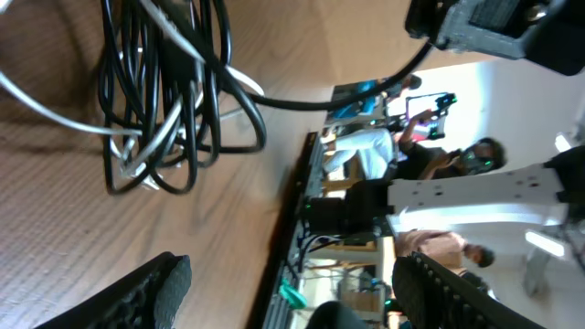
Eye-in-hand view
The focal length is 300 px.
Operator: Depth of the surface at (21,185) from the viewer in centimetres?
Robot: 16 cm
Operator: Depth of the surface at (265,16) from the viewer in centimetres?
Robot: 48 cm
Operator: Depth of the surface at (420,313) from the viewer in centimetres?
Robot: 9 cm
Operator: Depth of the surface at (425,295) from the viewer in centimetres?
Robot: 8 cm
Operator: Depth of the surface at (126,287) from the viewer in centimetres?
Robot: 7 cm
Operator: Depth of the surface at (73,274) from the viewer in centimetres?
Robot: 18 cm
